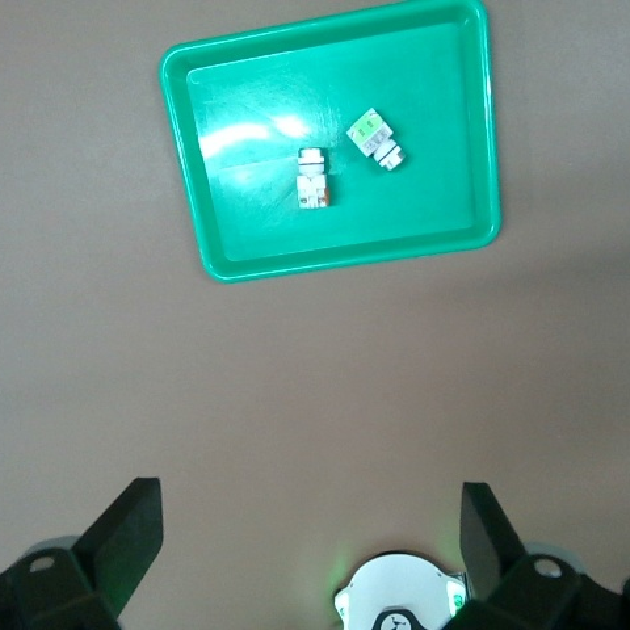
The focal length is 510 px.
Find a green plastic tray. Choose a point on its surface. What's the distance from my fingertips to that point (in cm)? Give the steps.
Where the fingertips would meet: pixel (312, 513), depth ≈ 16.4 cm
Green plastic tray: pixel (253, 97), depth ≈ 54.9 cm
Forward = object depth - fingertip depth = 54.9 - 16.4 = 38.5 cm
Right of the fingertips ≈ -8.7 cm
Down from the fingertips ≈ -30.4 cm
Total distance = √(forward² + right² + down²) = √(38.5² + (-8.7)² + (-30.4)²) = 49.8 cm
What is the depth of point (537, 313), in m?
0.61
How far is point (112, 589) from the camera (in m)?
0.12
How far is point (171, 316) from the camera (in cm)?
63.0
